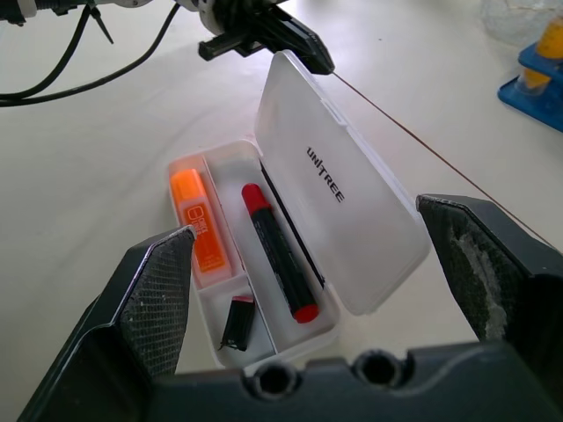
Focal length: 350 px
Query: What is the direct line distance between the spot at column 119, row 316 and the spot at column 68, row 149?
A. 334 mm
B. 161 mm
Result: A.
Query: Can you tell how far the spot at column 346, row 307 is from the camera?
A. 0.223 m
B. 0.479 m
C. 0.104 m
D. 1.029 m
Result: A.
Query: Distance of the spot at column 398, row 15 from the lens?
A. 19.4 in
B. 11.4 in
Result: A.
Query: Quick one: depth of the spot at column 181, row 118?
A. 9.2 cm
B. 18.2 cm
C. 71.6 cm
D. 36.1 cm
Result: D.
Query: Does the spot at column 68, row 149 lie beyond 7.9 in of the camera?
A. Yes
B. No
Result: A.
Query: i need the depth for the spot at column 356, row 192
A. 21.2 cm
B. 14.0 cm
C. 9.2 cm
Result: A.
